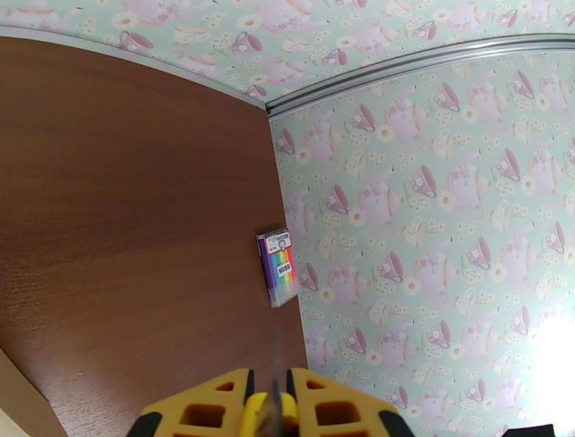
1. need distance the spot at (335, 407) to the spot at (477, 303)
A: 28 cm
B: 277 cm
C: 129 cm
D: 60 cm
D
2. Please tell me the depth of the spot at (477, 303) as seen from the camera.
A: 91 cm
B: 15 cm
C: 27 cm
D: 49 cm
D
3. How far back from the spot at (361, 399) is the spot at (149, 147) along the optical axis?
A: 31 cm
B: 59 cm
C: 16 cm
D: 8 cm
A
